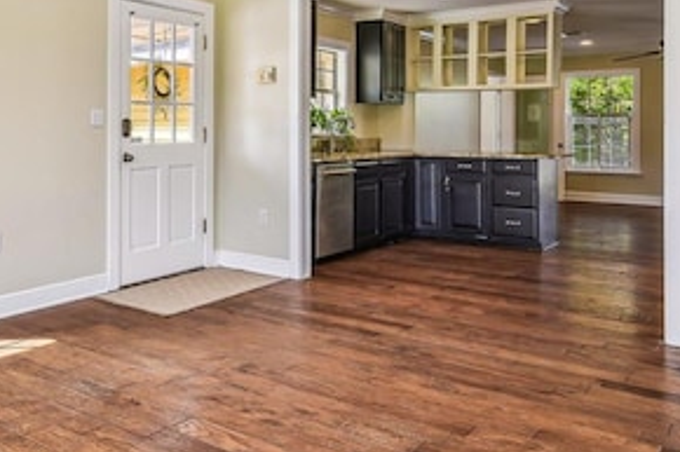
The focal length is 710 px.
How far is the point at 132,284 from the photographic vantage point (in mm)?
4963

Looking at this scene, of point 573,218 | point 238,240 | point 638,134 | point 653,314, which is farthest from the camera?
point 638,134

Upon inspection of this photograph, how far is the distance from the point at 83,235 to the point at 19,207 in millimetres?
556

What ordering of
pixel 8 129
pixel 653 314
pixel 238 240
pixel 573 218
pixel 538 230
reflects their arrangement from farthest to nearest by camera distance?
pixel 573 218 > pixel 538 230 > pixel 238 240 > pixel 653 314 > pixel 8 129

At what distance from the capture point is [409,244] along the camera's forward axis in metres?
7.48

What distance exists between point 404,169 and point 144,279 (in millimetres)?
3442

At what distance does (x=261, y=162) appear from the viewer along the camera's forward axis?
5537 mm

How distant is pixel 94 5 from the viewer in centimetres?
445

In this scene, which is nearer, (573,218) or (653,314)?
(653,314)

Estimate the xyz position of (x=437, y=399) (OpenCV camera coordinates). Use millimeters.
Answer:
(376, 711, 3206)

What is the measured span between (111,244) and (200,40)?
176cm

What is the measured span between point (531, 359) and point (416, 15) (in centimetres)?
511

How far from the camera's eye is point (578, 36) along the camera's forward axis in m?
9.85

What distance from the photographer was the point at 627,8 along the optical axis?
7988mm

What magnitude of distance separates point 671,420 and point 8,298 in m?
3.39

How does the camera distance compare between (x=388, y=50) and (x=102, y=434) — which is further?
(x=388, y=50)

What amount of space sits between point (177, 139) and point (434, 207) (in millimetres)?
3330

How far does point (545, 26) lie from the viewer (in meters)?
7.51

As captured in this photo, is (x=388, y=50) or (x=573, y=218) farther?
(x=573, y=218)

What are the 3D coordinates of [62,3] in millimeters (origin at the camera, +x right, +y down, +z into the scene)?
(-1763, -1417, 4209)

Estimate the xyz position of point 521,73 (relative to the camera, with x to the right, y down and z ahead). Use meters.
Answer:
(1.77, -1.56, 7.55)

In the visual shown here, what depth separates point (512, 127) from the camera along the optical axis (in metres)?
8.45

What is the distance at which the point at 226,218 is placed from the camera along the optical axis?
5.74m
